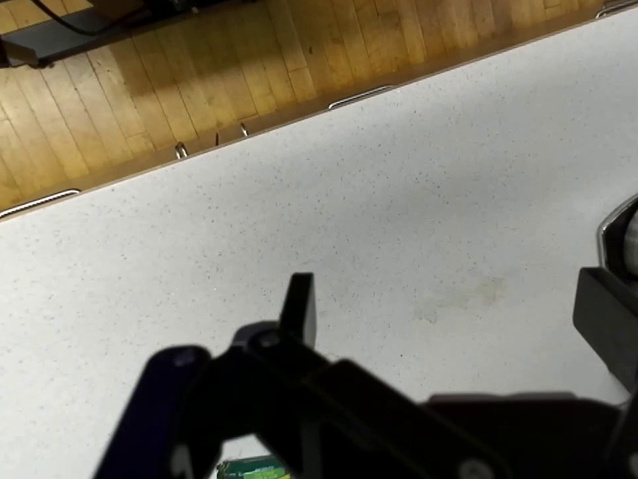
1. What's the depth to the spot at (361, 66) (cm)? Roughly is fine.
137 cm.
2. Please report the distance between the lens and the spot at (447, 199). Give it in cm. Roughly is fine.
60 cm.
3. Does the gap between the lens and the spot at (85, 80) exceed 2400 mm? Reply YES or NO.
NO.
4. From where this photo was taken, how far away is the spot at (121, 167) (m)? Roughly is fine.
1.33 m.
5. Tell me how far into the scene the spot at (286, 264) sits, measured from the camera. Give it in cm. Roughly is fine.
58 cm.
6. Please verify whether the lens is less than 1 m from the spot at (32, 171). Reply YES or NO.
NO.
